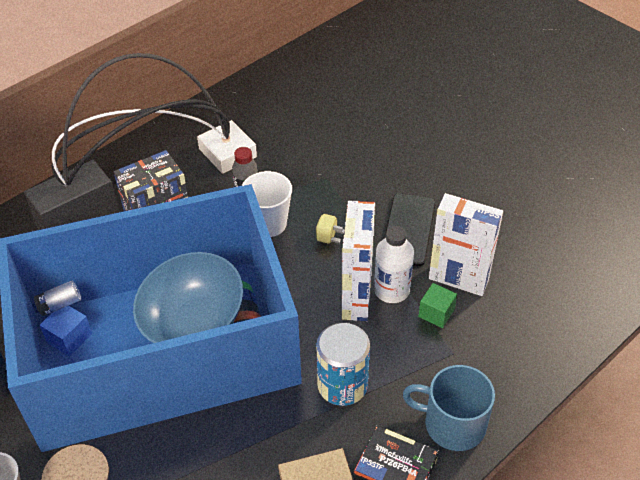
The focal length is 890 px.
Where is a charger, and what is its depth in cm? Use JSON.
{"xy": [328, 229], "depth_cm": 147.1}
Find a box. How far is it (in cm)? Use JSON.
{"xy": [464, 244], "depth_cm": 135.5}
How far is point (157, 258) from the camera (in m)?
1.40
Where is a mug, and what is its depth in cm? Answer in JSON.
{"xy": [458, 401], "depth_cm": 129.6}
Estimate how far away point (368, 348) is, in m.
1.23
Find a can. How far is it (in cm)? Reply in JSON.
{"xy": [343, 363], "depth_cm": 121.5}
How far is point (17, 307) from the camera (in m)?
1.25
